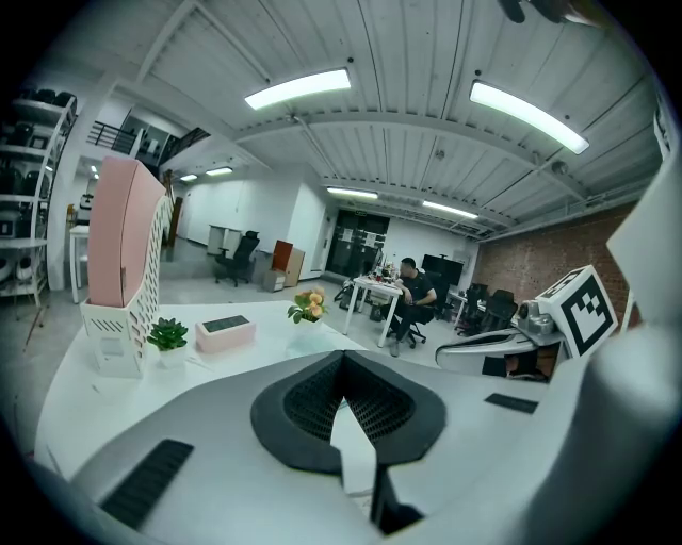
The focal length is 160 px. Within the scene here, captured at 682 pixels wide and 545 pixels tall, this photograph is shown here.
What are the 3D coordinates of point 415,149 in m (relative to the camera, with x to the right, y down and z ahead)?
(1.124, -1.879, 1.982)

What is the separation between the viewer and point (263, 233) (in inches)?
132.77

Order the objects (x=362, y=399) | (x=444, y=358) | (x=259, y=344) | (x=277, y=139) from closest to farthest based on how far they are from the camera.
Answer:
(x=362, y=399) → (x=444, y=358) → (x=259, y=344) → (x=277, y=139)

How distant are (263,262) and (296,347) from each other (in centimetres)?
313.5

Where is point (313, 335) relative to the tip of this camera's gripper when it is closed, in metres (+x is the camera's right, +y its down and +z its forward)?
(-0.070, 0.091, 0.236)

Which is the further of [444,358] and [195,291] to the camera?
[195,291]

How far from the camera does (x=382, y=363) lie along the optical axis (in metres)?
0.085

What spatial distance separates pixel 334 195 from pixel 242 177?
257.1 cm

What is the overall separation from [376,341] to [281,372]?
7.356 feet

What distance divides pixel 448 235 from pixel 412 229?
109.6 centimetres

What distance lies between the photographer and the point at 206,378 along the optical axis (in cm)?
20.0

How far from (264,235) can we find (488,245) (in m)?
5.797

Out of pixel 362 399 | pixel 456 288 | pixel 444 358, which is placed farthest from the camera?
pixel 456 288

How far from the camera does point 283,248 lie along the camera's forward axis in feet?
10.649

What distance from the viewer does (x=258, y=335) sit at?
1.261 ft

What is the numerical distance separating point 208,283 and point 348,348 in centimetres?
296.5

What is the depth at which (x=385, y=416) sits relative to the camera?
6.1cm

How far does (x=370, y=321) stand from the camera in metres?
2.709

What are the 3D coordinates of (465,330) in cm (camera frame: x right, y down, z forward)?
(268.9, 127.9, 288.3)

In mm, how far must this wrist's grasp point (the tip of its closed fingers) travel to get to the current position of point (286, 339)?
366

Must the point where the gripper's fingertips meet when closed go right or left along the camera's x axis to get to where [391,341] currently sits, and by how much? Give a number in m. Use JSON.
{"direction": "right", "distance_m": 0.700}

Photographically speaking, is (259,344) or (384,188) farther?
(384,188)

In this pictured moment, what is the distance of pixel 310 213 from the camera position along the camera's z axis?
3.840 m

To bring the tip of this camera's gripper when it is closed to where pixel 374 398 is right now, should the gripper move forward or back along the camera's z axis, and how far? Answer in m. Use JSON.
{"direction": "back", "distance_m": 0.040}

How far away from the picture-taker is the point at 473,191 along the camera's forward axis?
238.7cm

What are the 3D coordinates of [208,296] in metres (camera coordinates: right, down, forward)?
(-1.898, 0.350, 1.897)

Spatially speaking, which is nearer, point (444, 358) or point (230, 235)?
point (444, 358)
